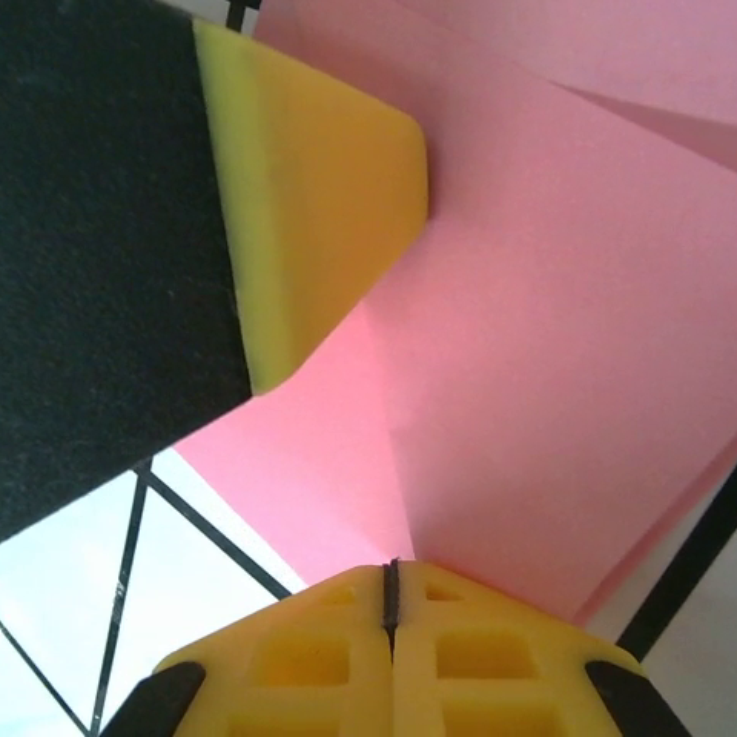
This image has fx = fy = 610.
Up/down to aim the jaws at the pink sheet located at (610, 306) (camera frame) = up
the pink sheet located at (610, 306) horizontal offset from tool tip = 28 mm right
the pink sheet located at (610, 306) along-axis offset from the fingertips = 5 mm
